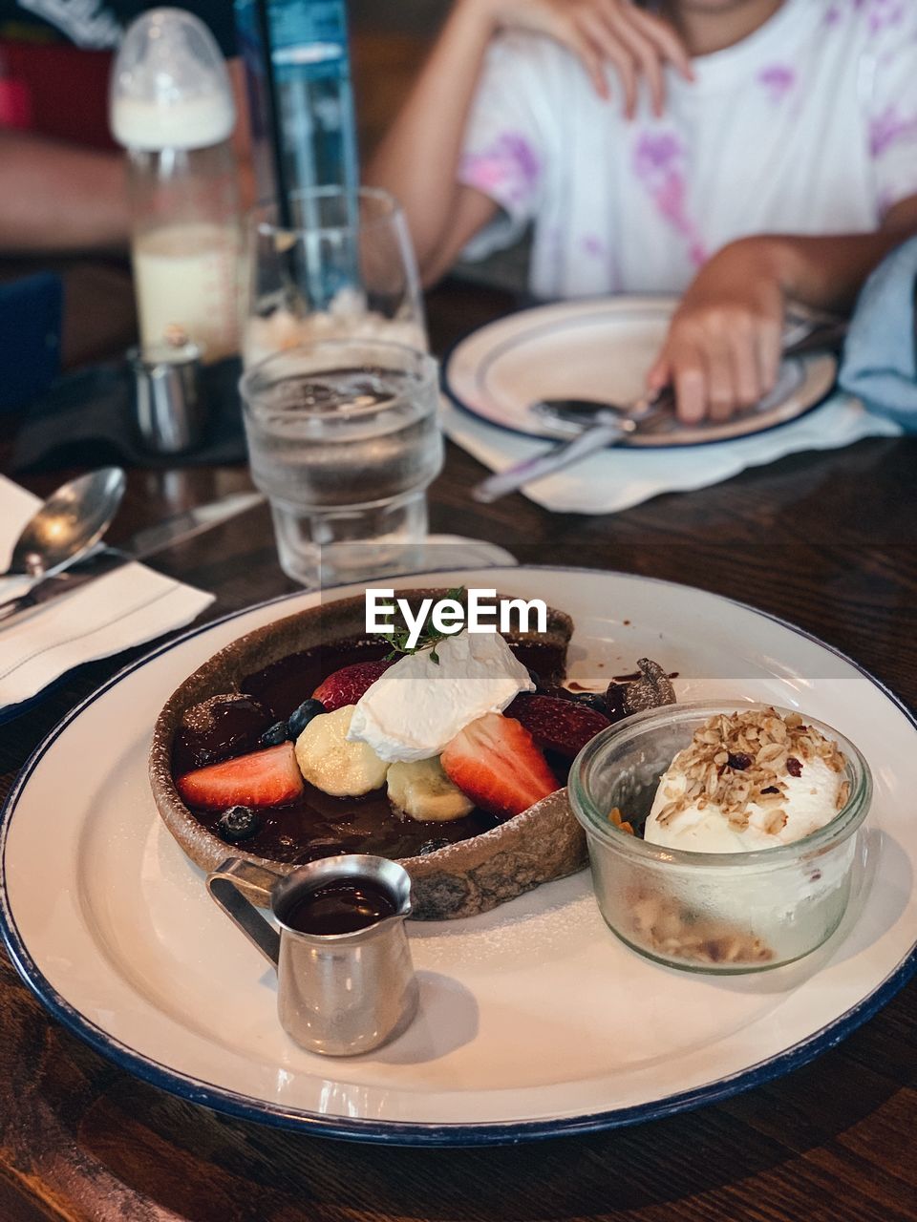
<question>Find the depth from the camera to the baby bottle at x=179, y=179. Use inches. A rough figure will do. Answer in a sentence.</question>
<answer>Along the camera's viewing axis, the baby bottle at x=179, y=179 is 41 in out.</answer>
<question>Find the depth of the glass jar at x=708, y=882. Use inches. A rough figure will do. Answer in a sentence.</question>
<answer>Along the camera's viewing axis, the glass jar at x=708, y=882 is 26 in out.</answer>
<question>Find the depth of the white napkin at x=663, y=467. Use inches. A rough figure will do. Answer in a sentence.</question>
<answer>Along the camera's viewing axis, the white napkin at x=663, y=467 is 37 in out.</answer>
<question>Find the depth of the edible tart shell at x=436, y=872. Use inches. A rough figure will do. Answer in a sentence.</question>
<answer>Along the camera's viewing axis, the edible tart shell at x=436, y=872 is 27 in out.</answer>
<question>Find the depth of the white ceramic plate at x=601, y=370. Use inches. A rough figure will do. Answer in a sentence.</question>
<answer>Along the camera's viewing axis, the white ceramic plate at x=601, y=370 is 42 in out.</answer>
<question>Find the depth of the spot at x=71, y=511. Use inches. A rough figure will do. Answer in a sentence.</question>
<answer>Along the camera's viewing axis, the spot at x=71, y=511 is 36 in out.</answer>
